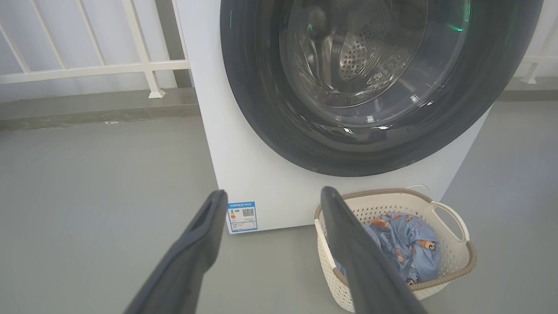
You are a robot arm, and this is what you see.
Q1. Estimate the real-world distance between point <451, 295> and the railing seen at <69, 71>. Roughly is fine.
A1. Estimated: 157cm.

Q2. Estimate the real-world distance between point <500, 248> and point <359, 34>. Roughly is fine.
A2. Estimated: 64cm.

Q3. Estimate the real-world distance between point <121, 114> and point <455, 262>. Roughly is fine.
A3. Estimated: 136cm.

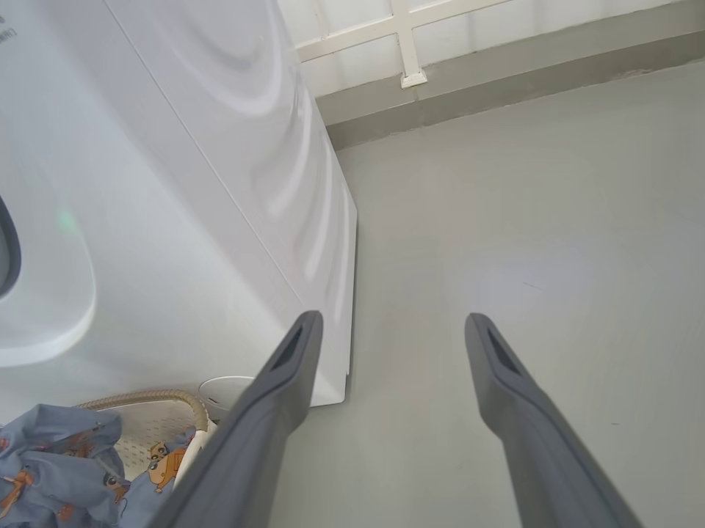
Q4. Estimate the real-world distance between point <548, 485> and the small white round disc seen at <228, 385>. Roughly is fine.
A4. Estimated: 42cm.

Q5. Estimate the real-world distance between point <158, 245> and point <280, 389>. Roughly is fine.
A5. Estimated: 24cm.

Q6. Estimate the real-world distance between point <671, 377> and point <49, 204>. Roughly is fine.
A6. Estimated: 60cm.

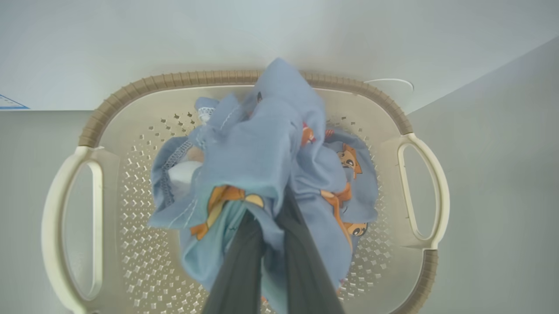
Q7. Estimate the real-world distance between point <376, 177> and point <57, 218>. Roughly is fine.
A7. Estimated: 28cm.

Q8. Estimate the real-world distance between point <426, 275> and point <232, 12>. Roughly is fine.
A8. Estimated: 26cm.

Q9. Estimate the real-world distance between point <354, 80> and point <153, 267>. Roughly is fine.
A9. Estimated: 27cm.

